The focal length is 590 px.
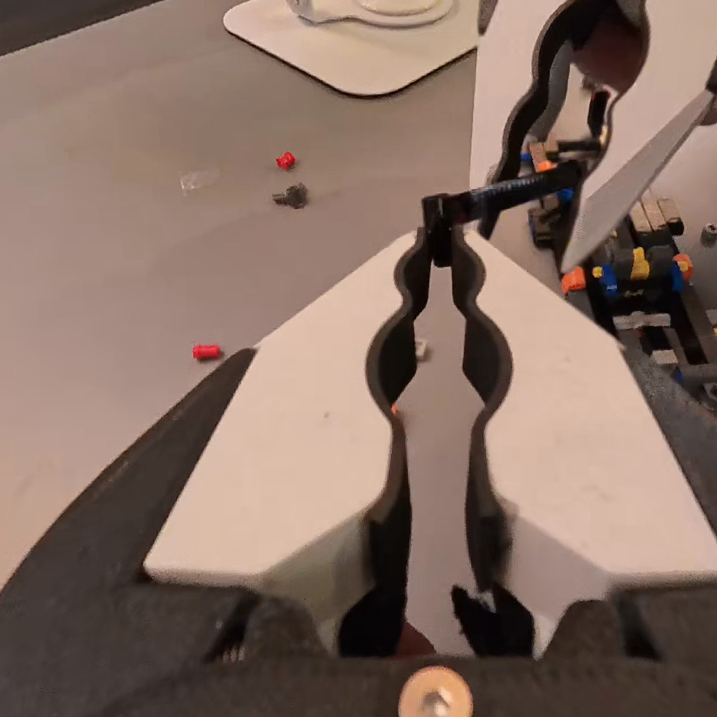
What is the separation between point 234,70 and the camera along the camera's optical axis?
0.388 m

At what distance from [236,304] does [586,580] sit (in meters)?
0.227

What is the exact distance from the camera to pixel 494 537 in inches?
2.80

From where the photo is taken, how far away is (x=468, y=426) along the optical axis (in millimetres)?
226

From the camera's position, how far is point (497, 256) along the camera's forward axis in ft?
0.374

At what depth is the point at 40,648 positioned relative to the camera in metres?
0.065

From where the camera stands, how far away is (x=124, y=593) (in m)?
0.069

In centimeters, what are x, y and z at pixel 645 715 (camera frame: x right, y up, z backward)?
(2.4, -2.9, -4.9)

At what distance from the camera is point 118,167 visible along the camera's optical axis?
335 mm

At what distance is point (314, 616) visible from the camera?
7.5 centimetres

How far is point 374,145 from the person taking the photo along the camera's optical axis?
1.088ft

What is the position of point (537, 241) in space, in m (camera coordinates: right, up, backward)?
(0.089, 0.059, -0.273)

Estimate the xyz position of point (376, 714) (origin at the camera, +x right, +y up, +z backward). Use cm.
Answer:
(0.2, -2.9, -5.3)
